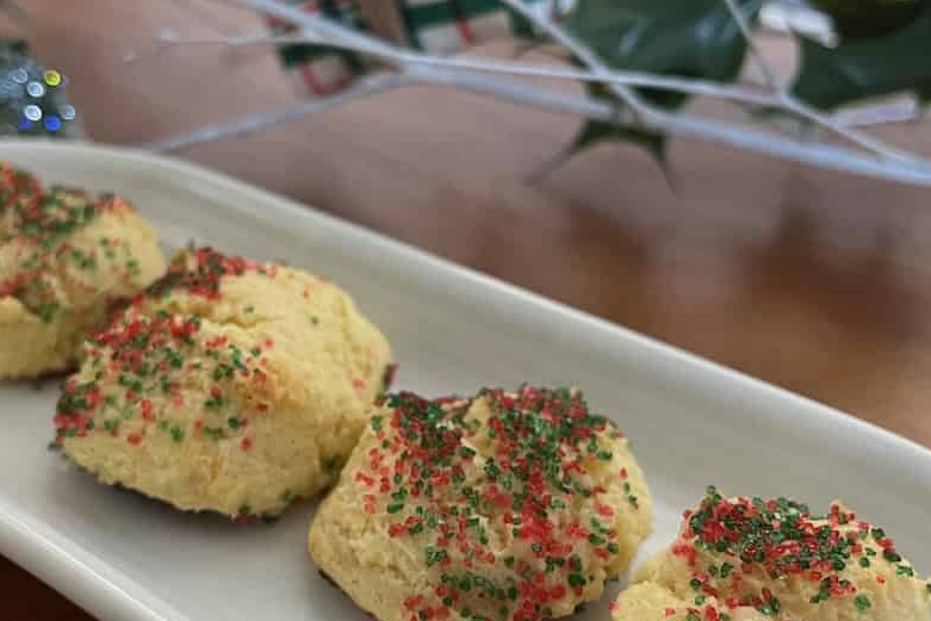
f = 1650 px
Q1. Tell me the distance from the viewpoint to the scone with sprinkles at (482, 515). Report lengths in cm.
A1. Approx. 25.1 centimetres

